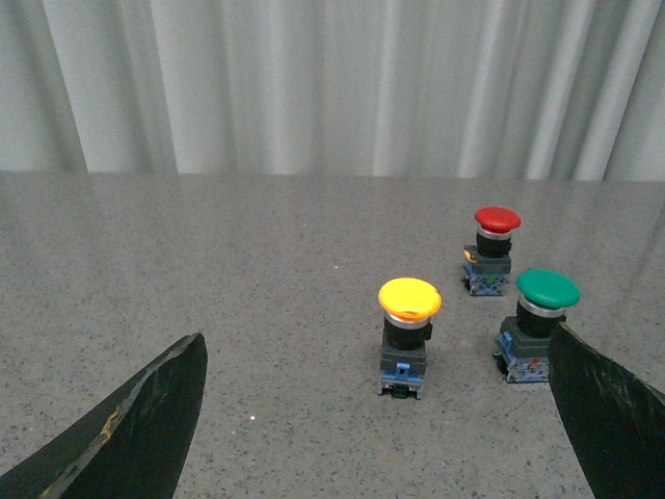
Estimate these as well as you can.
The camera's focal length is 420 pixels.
Reading the image line by line, starting at the top like a page of text, which of the yellow button at (409, 298) or the red-capped button at (495, 218) comes later?
the yellow button

Which half of the picture would contain the red-capped button at (495, 218), left or right, after a flip that keeps the left and right edges where they are?
right

From this camera angle, which side of the green-capped button at (546, 288) should you search to find the yellow button at (409, 298): left or right?
left

To list the yellow button at (409, 298) ahead of the green-capped button at (546, 288) when naming things across the image from one edge to the other, which edge, right or left, do you begin at?
left

